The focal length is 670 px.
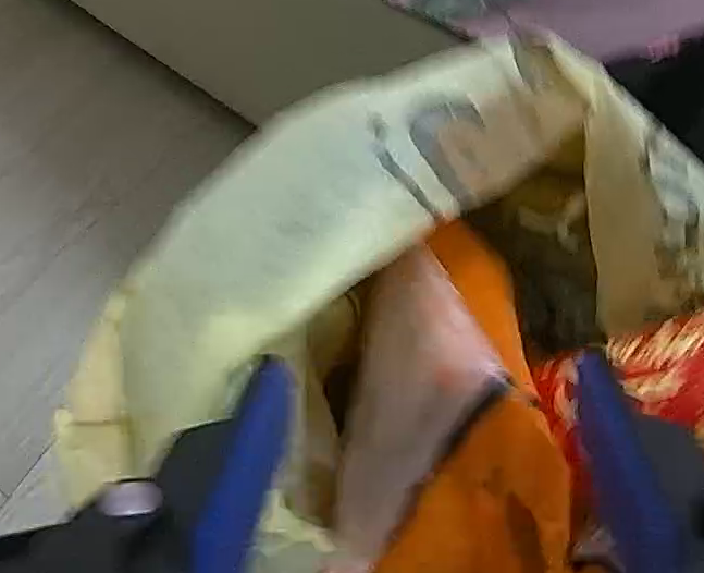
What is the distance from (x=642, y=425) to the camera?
0.301ft

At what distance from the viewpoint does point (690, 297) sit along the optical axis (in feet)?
0.685

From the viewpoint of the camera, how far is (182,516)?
82 mm

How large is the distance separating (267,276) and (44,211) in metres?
0.641

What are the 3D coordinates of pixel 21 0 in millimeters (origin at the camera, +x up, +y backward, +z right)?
(387, -808, -484)

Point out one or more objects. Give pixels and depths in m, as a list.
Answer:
- yellow trash bag (239, 299): 0.136 m

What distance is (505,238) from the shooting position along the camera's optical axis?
0.215m

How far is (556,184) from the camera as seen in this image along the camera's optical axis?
20.3 centimetres

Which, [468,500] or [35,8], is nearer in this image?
[468,500]

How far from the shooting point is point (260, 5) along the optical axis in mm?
639

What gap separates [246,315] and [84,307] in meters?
0.578

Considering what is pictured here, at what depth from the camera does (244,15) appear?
2.169 ft

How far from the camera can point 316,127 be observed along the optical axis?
0.528ft

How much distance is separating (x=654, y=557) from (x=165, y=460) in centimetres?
6.8

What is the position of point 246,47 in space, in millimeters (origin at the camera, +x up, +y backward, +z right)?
(256, -691, -119)

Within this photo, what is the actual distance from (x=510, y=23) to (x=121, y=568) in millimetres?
537

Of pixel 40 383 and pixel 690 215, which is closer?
pixel 690 215

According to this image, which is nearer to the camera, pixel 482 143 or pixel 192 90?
pixel 482 143
